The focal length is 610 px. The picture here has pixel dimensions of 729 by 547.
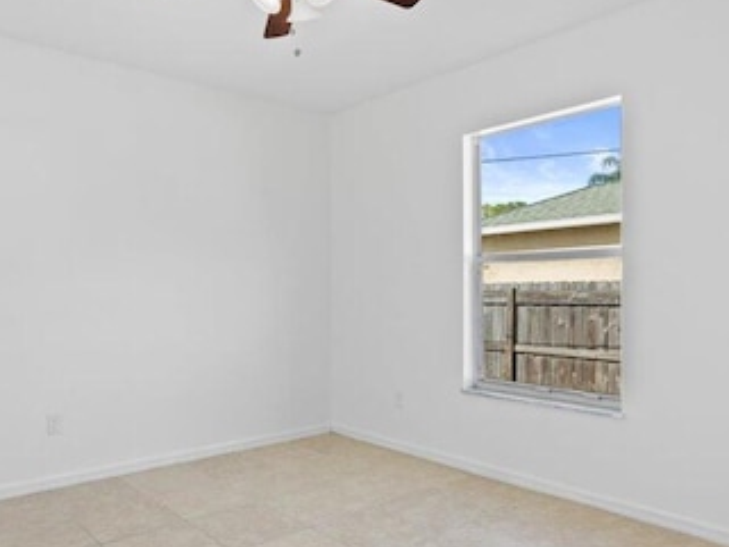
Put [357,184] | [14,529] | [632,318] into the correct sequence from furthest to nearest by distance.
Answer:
[357,184], [632,318], [14,529]

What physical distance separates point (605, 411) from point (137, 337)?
108 inches

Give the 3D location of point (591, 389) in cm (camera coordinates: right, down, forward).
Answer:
(124, 66, 361)

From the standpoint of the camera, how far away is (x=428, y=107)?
14.0ft

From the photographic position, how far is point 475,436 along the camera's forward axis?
3.92 metres

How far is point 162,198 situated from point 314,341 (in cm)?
169

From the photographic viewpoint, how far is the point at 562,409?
11.6ft

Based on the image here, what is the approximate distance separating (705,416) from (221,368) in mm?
2805

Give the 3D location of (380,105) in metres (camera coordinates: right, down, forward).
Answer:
(0.08, -1.24, 4.58)

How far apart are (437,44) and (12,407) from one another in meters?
3.18

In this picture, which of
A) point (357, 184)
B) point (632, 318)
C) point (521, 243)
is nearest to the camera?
point (632, 318)

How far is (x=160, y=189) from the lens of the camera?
384cm

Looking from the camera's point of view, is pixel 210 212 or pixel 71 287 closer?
pixel 71 287

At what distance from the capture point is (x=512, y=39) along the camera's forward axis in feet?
11.9

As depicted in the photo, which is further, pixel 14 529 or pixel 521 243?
pixel 521 243

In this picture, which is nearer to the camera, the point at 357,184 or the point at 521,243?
the point at 521,243

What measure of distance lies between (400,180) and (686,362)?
213cm

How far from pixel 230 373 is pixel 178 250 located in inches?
37.6

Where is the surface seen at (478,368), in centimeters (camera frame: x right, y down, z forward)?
(71, 63, 411)

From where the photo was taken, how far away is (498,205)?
4.04 m

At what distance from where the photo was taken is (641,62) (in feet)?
10.7

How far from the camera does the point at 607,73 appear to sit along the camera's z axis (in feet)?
11.1

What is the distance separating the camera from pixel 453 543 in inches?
111
